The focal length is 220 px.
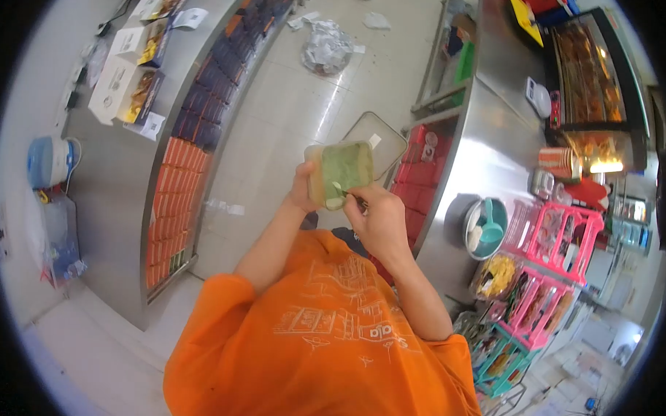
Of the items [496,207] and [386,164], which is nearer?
[386,164]

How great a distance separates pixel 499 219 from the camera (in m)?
0.619

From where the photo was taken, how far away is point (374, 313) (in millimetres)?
289

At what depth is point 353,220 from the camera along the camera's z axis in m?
0.309

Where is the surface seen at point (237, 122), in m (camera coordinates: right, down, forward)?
(-0.595, -0.526, 1.222)

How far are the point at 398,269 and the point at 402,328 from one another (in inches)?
3.83

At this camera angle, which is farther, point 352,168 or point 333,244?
point 333,244

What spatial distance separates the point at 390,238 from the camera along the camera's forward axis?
0.279 m

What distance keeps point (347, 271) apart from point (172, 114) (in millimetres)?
646

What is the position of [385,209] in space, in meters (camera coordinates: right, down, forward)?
(0.066, 0.002, 0.274)

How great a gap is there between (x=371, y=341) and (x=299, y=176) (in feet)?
0.855

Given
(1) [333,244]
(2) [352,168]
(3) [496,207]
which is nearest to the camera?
(2) [352,168]

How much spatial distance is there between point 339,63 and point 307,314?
1.411m

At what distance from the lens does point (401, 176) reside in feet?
3.860

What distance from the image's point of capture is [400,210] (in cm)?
28.6

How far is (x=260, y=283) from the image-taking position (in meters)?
0.370

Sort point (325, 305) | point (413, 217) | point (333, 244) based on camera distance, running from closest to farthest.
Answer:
point (325, 305)
point (333, 244)
point (413, 217)

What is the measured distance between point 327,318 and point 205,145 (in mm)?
1100

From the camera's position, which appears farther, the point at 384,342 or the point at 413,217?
the point at 413,217

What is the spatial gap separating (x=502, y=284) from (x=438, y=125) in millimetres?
922

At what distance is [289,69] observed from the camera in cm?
121.3

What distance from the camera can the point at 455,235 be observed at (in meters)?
0.689

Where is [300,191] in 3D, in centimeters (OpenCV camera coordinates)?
(-5.3, -2.8, 36.6)
